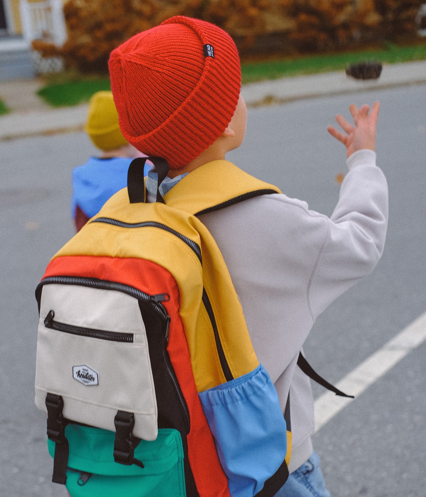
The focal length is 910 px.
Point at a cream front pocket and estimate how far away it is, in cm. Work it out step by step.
Pixel: (95, 356)
Edge pixels: (59, 285), (138, 437)
Span in pixels = sqrt((138 - 59)^2 + (437 - 285)^2) = 171 px
Actual span ≈ 23.8 cm
Distance = focal length * actual span / span in pixels = 910 * 23.8 / 171 = 126.7 cm
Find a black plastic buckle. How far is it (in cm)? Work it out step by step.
Pixel: (57, 436)
Edge pixels: (53, 393), (62, 484)
Span in pixels = sqrt((62 - 53)^2 + (484 - 393)^2) = 91 px
Actual span ≈ 13.3 cm
Distance = focal length * actual span / span in pixels = 910 * 13.3 / 91 = 133.0 cm
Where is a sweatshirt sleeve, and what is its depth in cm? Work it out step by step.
Pixel: (351, 233)
Edge pixels: (315, 318), (374, 154)
Span in pixels = sqrt((374 - 315)^2 + (318 - 154)^2) = 174 px
Actual span ≈ 26.7 cm
Distance = focal length * actual span / span in pixels = 910 * 26.7 / 174 = 139.6 cm
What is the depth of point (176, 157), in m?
1.358
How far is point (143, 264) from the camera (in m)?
1.242
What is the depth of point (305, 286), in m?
1.347
